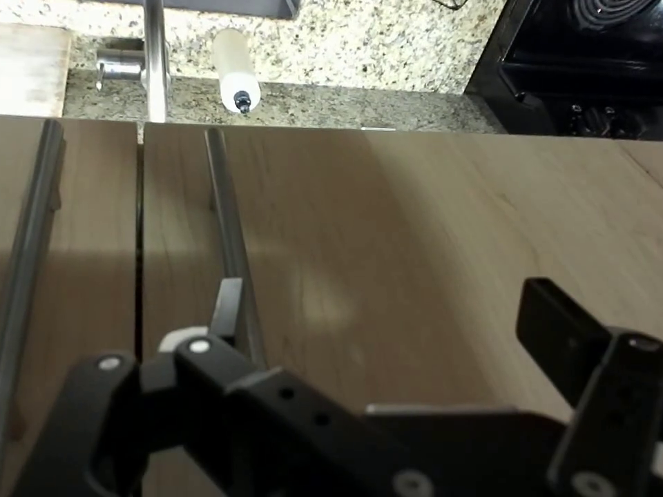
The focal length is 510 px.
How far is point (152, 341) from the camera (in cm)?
24.0
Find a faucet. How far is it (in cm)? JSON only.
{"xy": [123, 64], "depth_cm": 84.3}
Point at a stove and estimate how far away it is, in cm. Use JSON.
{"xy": [599, 67], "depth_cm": 102.6}
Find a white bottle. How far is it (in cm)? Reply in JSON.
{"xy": [231, 57], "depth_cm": 85.0}
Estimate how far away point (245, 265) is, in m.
0.266
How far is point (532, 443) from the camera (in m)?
0.089
